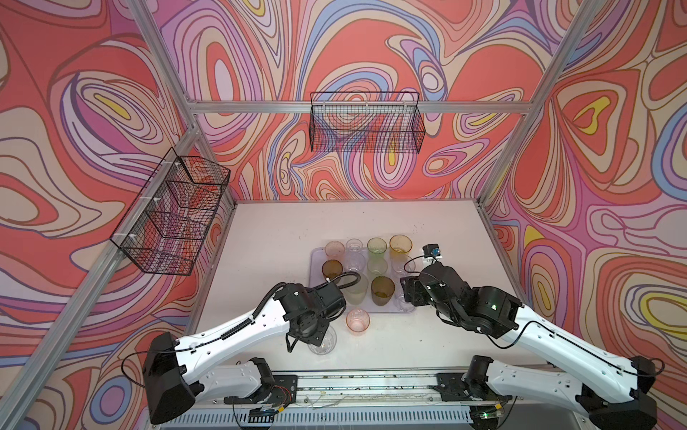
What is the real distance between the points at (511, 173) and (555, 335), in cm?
79.8
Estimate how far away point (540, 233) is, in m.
0.901
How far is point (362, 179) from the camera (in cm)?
118.8
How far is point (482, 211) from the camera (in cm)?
126.0
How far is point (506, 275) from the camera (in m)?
0.997
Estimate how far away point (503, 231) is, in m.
1.124
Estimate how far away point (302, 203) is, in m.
1.254
